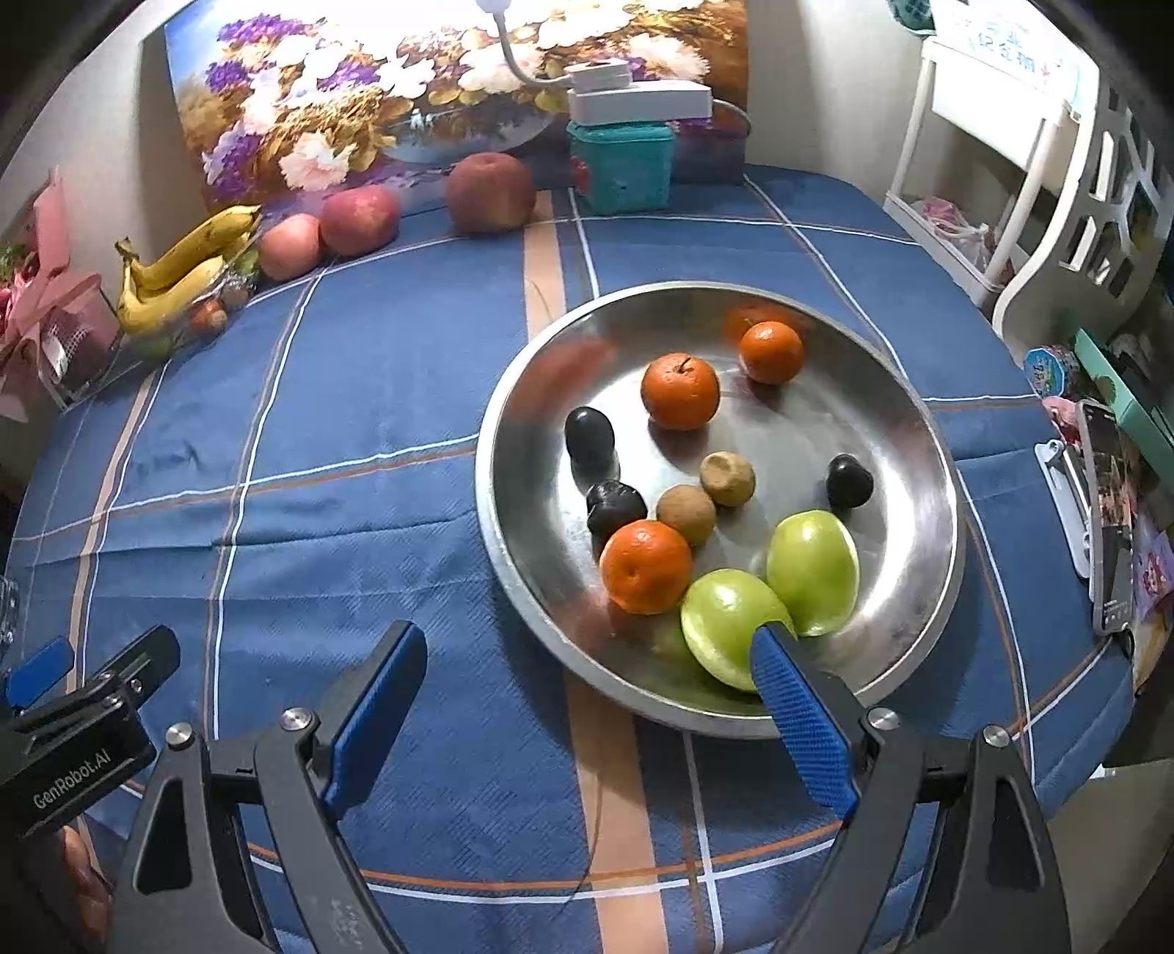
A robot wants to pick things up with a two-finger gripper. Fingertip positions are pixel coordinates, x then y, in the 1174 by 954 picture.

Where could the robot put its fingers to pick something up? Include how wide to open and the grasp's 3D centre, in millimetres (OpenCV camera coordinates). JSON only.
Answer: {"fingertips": [[546, 450], [630, 434]], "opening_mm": 42, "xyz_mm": [1, -30, 219]}

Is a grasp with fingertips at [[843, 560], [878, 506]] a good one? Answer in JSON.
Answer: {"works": false, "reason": "slips"}

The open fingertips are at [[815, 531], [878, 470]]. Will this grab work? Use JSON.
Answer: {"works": true}

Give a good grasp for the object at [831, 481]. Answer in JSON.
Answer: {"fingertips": [[806, 462], [880, 513]]}

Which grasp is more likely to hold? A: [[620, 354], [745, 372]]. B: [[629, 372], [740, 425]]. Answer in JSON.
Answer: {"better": "B", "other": "misses"}

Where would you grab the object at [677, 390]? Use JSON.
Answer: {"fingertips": [[610, 394], [745, 415]]}

